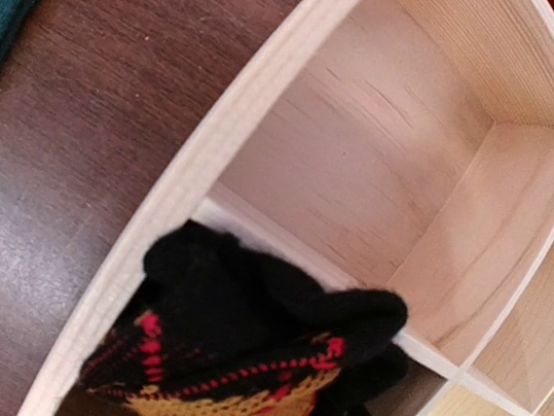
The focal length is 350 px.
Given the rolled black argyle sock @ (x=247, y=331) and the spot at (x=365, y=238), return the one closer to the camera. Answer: The rolled black argyle sock @ (x=247, y=331), by the look of it.
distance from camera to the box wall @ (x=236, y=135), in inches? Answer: The depth is 2.0 inches.
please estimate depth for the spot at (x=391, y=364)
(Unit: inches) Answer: 2.5 inches.
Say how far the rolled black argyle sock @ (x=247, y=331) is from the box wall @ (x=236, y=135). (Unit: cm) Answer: It's about 2.9 centimetres.
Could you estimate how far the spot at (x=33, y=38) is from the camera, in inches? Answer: That's 3.0 inches.
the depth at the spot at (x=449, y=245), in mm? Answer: It's 108 millimetres away.
